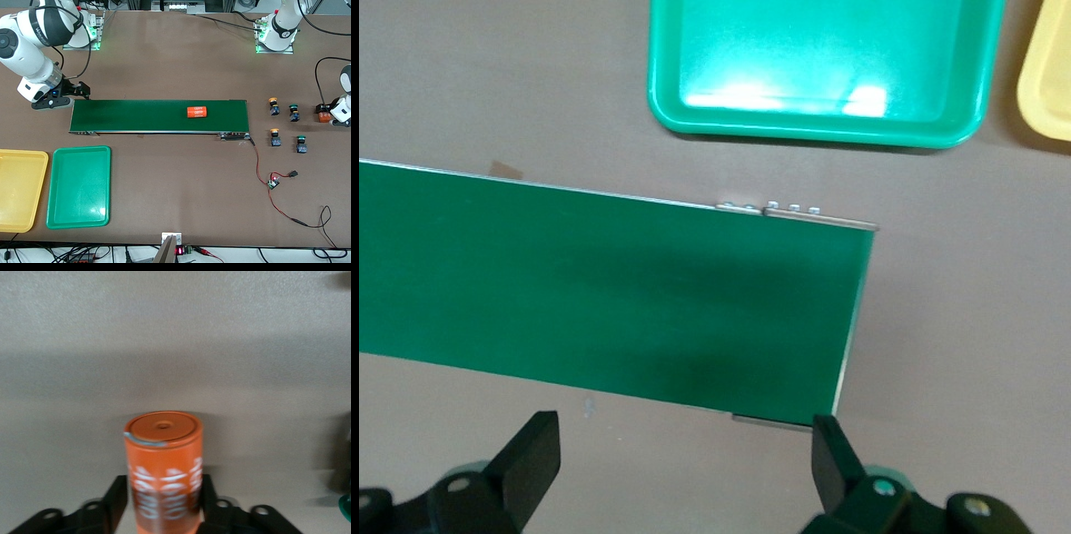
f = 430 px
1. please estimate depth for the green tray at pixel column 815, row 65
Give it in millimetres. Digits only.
338
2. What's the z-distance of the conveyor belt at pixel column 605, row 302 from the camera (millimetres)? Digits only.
316
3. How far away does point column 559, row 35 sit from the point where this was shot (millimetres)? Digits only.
350
